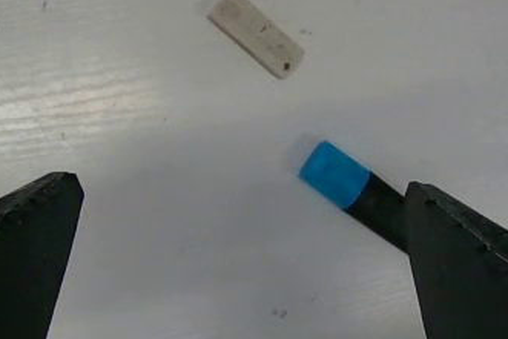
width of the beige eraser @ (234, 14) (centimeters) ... 2.1
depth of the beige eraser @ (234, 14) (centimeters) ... 32.7
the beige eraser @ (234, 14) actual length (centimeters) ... 5.5
